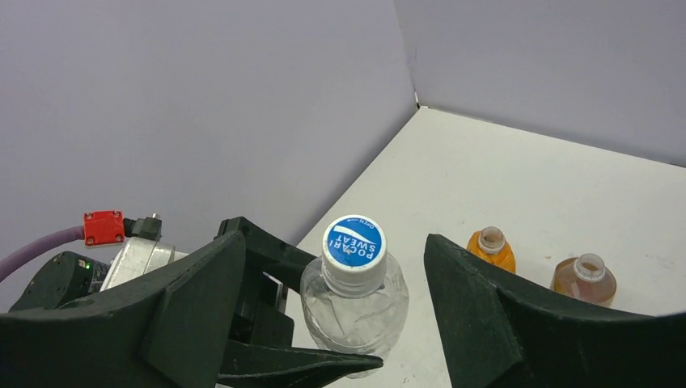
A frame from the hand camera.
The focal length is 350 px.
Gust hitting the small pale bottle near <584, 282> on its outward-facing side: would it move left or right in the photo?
Left.
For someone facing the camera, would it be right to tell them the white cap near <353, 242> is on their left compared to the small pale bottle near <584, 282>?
No.
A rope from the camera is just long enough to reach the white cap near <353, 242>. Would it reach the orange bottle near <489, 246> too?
No.
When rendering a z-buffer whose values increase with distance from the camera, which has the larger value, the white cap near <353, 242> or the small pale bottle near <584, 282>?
The small pale bottle.
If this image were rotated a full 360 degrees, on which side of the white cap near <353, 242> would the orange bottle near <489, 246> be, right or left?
Right.
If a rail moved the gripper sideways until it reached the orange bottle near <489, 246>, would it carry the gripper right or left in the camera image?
Right.
